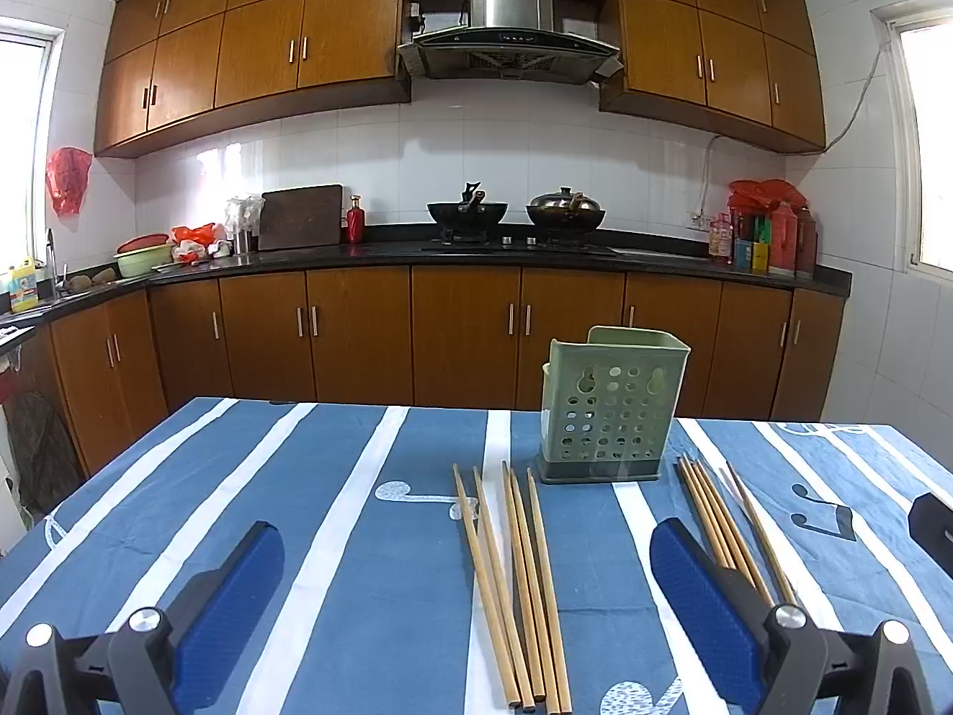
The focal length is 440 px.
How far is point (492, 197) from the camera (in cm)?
187.4
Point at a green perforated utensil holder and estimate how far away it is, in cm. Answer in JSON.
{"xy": [612, 386], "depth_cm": 38.9}
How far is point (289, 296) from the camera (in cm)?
148.6
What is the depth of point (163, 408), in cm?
163.3
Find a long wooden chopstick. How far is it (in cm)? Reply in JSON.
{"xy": [508, 491], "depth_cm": 40.7}
